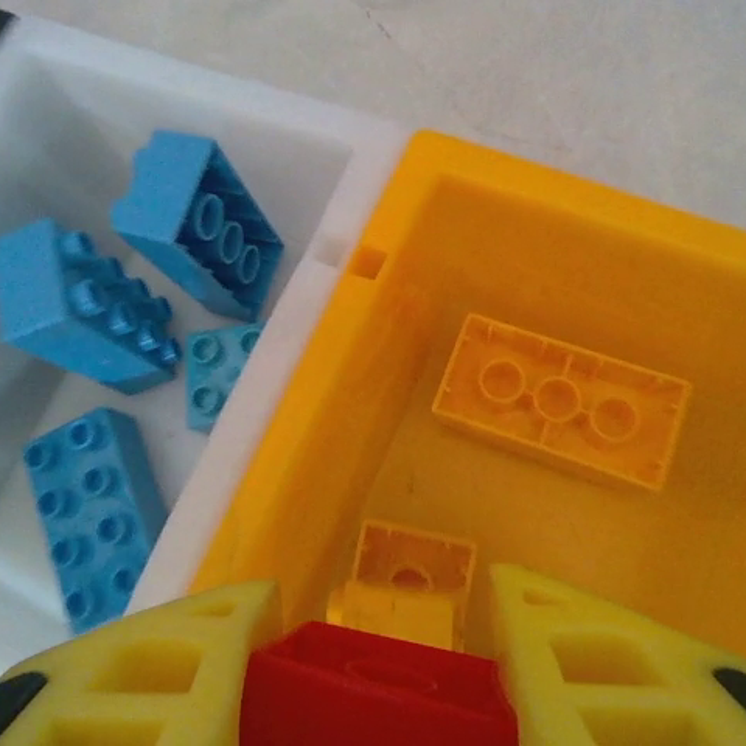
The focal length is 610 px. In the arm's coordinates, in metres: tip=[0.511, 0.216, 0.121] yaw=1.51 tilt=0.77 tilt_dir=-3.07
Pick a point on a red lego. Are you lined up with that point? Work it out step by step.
Red lego: at (379, 692)
Spot straight below the gripper: (406, 590)
Offset right in the picture ~ 0.003 m
Offset up in the picture ~ -0.008 m
Picture right, in the arm's axes = (cos(yaw), sin(yaw)) = (cos(1.51), sin(1.51)) = (0.061, 0.998)
Picture up, in the arm's axes = (-sin(yaw), cos(yaw)) = (-0.998, 0.061)
Move = offset right * picture right + offset up * picture up = 0.003 * (0.061, 0.998) + (-0.008) * (-0.998, 0.061) = (0.008, 0.003) m
Goal = tip + move = (0.511, 0.216) + (0.008, 0.003) = (0.519, 0.219) m
Distance to move = sqrt(0.008**2 + 0.003**2) = 0.009 m
Lined up (within 0.02 m)? 0.009 < 0.02, so yes
